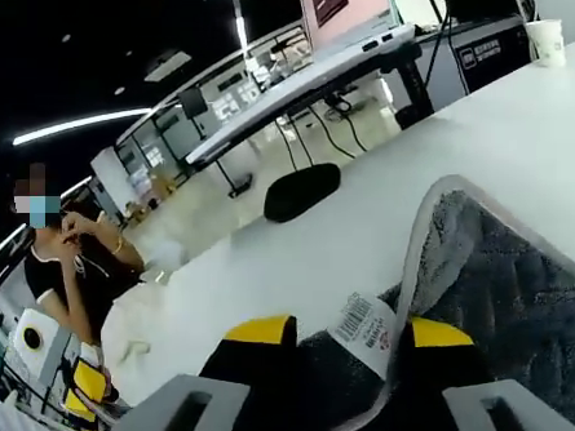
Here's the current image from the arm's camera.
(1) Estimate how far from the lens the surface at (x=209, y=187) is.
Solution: 4.61 m.
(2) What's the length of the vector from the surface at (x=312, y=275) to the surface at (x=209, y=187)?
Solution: 4.64 m.
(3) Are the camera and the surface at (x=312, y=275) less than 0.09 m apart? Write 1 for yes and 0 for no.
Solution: 0
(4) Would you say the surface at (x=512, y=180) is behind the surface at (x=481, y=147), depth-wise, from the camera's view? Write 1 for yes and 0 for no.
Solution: 0
